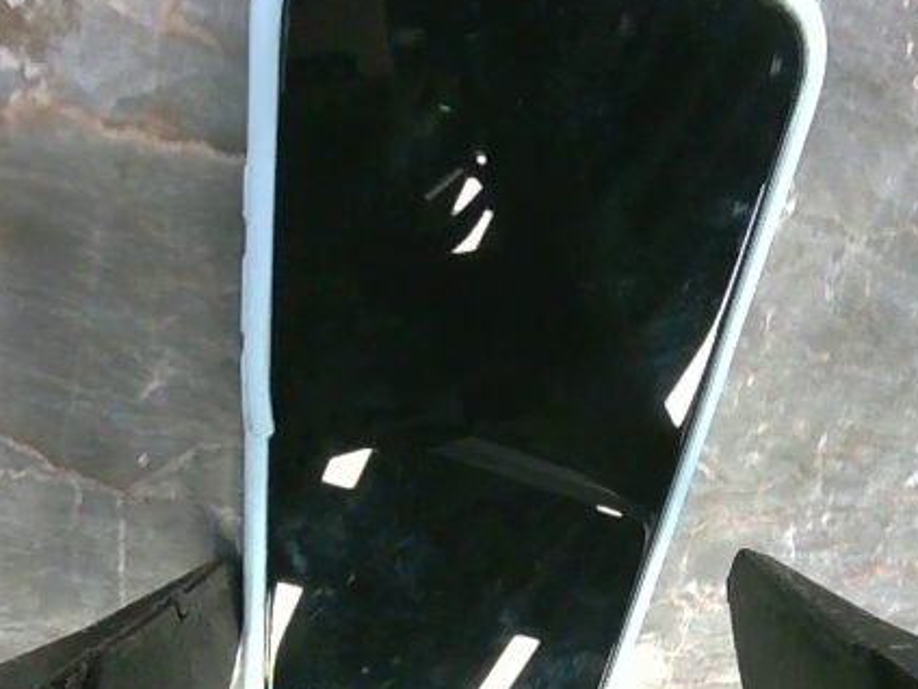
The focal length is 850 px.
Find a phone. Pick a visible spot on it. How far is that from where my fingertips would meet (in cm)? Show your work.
Where the fingertips would meet: pixel (483, 579), depth ≈ 14.9 cm
Phone: pixel (503, 341), depth ≈ 13.4 cm
Ahead = object depth − fingertip depth = 13.4 − 14.9 = -1.5 cm
Right of the fingertips ≈ 0.3 cm
Down from the fingertips ≈ -3.9 cm
Distance = √(ahead² + right² + down²) = √((-1.5)² + 0.3² + (-3.9)²) = 4.2 cm
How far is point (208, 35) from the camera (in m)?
0.104
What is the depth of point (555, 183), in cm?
12.2
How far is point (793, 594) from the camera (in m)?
0.123
